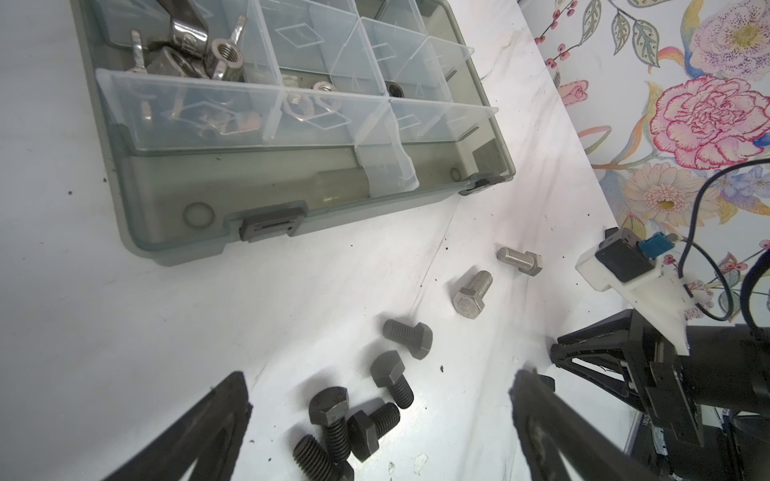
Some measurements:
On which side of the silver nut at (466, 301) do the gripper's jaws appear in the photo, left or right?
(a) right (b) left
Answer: (b) left
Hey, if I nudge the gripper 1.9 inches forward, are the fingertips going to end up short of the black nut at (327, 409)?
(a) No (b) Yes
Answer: (a) No
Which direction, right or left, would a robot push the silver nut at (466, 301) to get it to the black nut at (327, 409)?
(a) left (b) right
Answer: (a) left
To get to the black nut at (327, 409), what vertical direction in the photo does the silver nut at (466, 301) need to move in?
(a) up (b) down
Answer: (b) down
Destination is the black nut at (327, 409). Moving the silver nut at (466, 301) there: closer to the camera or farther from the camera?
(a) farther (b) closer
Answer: (b) closer
